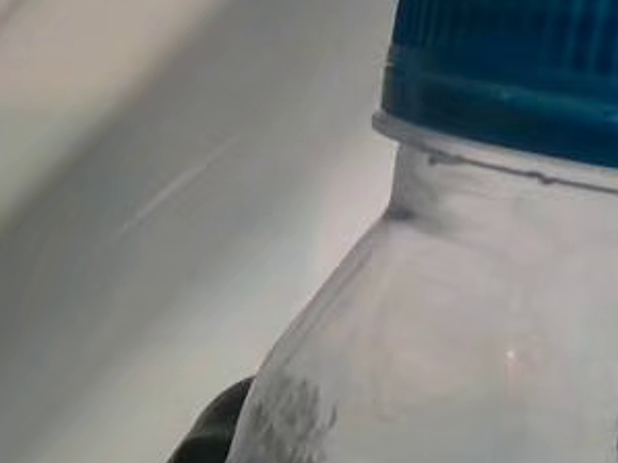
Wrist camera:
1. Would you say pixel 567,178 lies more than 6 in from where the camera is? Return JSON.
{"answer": false}
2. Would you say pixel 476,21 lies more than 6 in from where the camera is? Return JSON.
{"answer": false}
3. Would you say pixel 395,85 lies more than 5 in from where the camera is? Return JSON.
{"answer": false}
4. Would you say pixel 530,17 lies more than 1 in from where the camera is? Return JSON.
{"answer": true}
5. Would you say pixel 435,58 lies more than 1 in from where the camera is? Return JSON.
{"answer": true}
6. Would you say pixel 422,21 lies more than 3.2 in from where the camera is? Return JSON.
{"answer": false}
